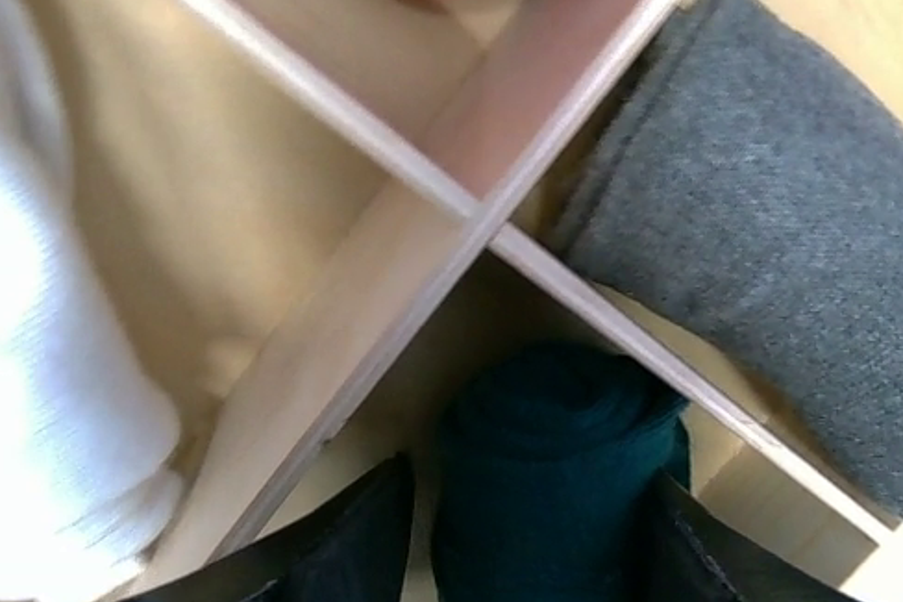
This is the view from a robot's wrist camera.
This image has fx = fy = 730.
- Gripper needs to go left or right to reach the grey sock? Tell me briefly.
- right
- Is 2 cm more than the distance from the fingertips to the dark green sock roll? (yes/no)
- no
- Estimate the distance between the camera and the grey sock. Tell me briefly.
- Approximately 12.1 cm.
